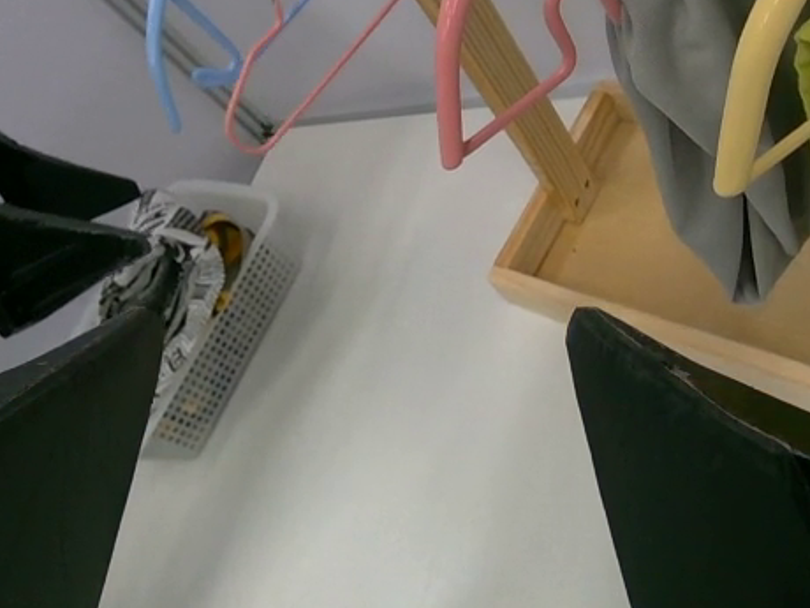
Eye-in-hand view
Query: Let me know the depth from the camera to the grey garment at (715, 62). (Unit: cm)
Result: 23.3 centimetres.
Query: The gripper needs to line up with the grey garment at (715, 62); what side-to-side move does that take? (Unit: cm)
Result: 11.8 centimetres right.
